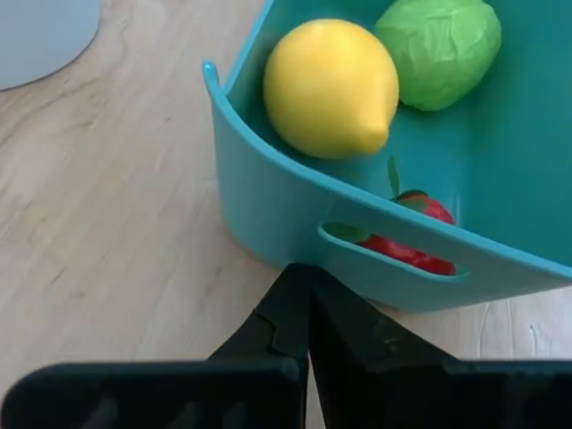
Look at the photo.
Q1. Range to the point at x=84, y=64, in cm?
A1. 14.4

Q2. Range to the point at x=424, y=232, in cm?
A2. 7.6

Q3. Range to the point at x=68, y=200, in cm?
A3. 11.7

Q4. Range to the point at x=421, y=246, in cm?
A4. 8.2

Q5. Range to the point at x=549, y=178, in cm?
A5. 11.9

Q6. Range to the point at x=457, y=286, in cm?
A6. 9.5

